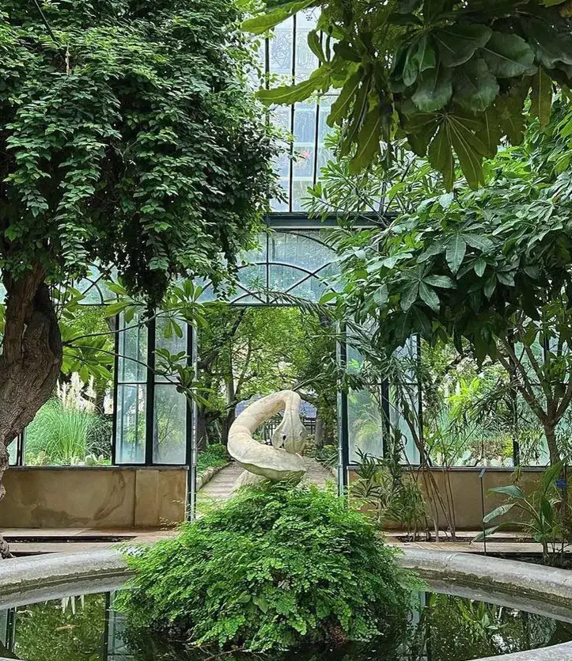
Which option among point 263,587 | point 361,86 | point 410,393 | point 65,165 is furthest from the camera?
point 410,393

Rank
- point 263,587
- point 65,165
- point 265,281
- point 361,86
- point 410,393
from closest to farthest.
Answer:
point 361,86 < point 263,587 < point 65,165 < point 410,393 < point 265,281

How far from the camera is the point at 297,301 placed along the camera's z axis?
403 inches

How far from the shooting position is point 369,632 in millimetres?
3616

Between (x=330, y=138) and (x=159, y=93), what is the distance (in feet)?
9.50

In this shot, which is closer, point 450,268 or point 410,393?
point 450,268

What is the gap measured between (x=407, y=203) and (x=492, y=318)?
4.70 metres

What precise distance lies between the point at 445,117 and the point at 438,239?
2.83 metres

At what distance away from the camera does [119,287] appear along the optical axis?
8.04m

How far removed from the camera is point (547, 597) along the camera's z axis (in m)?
4.66

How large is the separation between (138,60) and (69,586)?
4166 mm

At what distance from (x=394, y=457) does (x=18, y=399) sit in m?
4.66

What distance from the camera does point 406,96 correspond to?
5.81 ft

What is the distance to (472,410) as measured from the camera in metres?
10.4

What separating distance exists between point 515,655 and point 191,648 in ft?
4.99

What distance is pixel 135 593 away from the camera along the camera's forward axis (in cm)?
401

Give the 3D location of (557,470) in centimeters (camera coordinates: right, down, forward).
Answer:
(225, 116, 648)

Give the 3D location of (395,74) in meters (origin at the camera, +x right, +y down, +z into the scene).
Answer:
(0.24, -0.56, 1.72)

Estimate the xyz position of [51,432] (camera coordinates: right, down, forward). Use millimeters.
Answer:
(-3457, 1502, 11247)

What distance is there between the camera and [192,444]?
1094cm

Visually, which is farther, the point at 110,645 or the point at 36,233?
the point at 36,233

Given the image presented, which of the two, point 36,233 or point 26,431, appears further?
point 26,431

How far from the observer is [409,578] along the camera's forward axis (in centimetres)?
418
